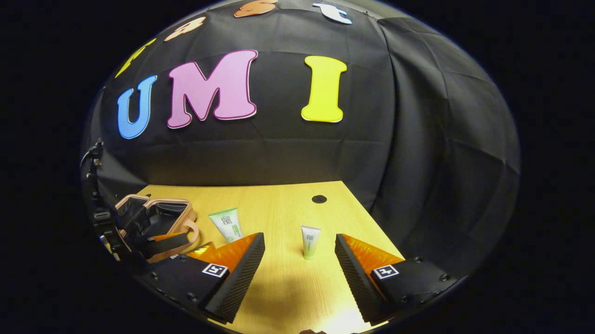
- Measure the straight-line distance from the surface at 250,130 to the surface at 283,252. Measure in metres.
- 0.430m
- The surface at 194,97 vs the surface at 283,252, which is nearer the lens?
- The surface at 283,252
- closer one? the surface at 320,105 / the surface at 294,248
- The surface at 294,248
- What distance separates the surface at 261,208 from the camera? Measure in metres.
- 0.466m
